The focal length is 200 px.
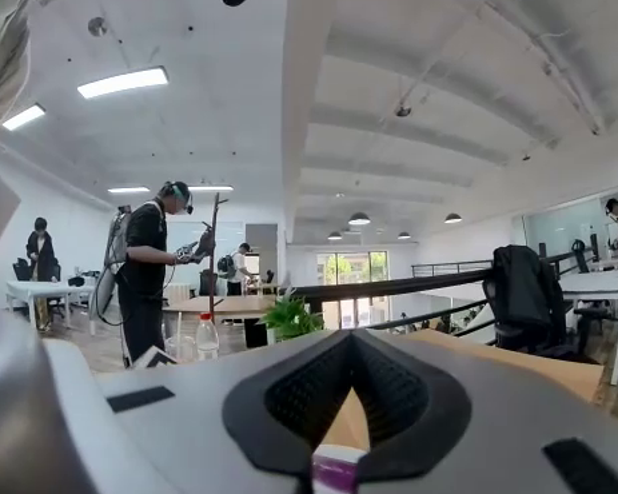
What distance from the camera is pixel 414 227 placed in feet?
19.353

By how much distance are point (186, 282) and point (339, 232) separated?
13.896ft

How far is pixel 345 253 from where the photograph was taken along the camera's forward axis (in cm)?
589.4

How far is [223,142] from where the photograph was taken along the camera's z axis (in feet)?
11.740

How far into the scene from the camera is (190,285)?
427.5 cm

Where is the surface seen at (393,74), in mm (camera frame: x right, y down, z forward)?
(992, -2251, 1932)

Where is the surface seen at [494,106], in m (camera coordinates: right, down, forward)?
(2.695, -2.134, 1.807)

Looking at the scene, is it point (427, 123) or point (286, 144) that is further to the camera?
point (427, 123)

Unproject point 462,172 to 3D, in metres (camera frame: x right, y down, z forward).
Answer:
(3.899, -1.908, 4.044)

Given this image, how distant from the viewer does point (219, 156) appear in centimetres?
405.1

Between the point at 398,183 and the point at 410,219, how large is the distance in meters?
1.706

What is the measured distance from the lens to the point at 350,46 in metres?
1.599

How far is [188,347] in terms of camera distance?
0.588m

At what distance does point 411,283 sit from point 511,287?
2.166 feet

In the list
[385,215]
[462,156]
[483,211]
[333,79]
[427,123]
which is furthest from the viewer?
[385,215]

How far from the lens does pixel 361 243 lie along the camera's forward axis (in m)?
6.029

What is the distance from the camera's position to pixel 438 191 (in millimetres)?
4864

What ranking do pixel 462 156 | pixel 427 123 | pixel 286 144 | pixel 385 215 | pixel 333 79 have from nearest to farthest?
pixel 286 144, pixel 333 79, pixel 427 123, pixel 462 156, pixel 385 215

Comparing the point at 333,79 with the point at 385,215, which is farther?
the point at 385,215

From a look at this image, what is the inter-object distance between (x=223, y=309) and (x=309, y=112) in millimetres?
1525

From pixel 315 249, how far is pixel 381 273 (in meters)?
2.066

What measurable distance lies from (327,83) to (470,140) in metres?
3.027

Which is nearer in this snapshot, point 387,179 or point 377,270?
point 387,179
